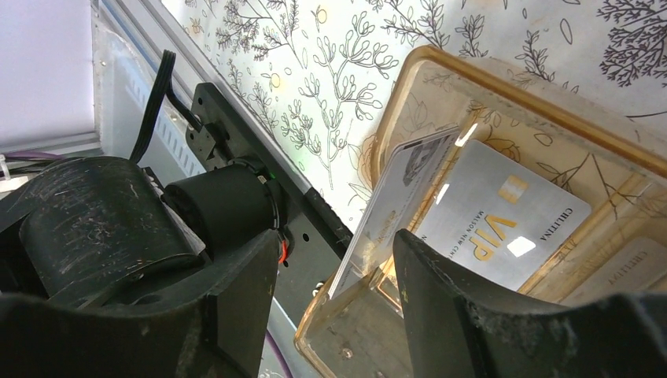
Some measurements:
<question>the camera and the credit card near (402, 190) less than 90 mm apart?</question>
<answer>No</answer>
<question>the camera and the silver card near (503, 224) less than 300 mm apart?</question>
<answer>Yes</answer>
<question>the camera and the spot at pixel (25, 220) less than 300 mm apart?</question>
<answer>Yes</answer>
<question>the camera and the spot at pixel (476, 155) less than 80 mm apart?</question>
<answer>No</answer>
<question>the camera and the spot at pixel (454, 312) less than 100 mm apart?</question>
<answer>Yes</answer>
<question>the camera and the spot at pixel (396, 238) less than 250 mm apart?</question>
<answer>Yes</answer>
